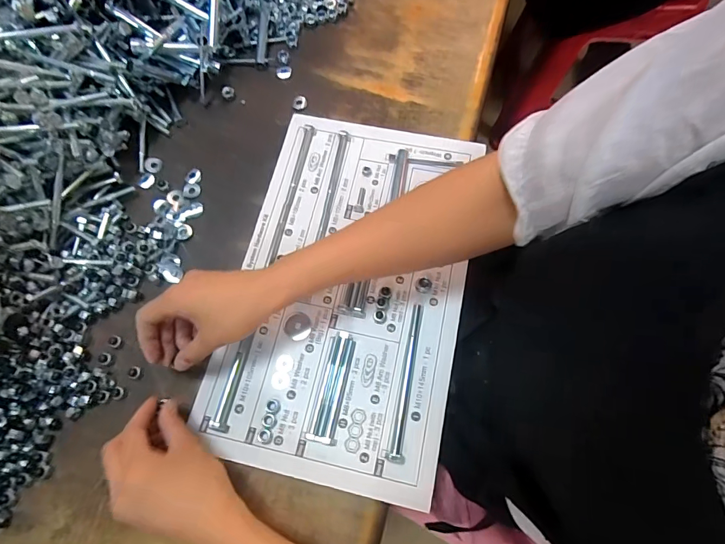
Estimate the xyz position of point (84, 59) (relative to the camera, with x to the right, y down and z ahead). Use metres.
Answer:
(-0.314, -0.240, 0.466)

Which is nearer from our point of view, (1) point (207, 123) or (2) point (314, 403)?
(2) point (314, 403)

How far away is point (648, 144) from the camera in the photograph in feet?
0.78

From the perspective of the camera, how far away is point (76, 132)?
42.7 cm

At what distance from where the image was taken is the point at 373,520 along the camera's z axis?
376mm

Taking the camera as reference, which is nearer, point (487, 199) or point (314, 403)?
point (487, 199)

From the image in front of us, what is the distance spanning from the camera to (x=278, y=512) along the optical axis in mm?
376

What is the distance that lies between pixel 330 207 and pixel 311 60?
0.23 m

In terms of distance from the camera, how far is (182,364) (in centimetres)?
38.1

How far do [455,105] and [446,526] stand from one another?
48.7 centimetres

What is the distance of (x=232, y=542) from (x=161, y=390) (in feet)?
0.59

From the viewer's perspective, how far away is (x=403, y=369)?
413mm

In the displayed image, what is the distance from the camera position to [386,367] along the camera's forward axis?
16.30 inches

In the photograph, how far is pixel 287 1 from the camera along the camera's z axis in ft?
1.85

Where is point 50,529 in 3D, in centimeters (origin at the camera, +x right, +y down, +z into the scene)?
(-28.7, 23.7, 37.8)

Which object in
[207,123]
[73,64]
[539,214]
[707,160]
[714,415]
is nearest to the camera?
[714,415]

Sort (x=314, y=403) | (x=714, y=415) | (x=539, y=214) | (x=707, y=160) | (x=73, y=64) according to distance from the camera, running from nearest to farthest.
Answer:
(x=714, y=415) < (x=707, y=160) < (x=539, y=214) < (x=314, y=403) < (x=73, y=64)

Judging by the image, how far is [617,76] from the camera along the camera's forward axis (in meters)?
0.26

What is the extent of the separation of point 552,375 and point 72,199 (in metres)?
0.55

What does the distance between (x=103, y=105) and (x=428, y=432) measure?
49.7 cm

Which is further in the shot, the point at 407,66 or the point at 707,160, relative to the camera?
the point at 407,66

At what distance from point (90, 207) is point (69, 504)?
0.31 meters

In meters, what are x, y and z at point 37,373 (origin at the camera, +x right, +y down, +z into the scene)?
(-0.317, 0.099, 0.401)
